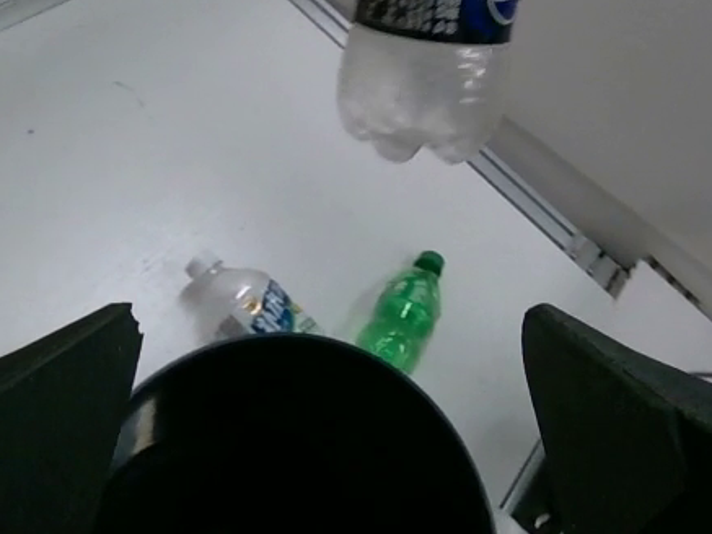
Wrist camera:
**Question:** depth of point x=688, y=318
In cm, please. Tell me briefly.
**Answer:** Somewhere near 81.4 centimetres.

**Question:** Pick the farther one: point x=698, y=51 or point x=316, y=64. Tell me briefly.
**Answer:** Point x=316, y=64 is further.

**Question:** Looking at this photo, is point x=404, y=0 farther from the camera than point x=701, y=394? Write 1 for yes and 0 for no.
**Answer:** 1

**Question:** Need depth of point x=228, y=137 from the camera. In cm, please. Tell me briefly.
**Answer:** Maybe 68.7 centimetres.

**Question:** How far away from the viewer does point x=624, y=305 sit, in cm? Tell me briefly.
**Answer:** It's roughly 78.6 centimetres from the lens.

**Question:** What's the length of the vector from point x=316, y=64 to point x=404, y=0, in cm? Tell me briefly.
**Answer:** Roughly 60.2 centimetres.

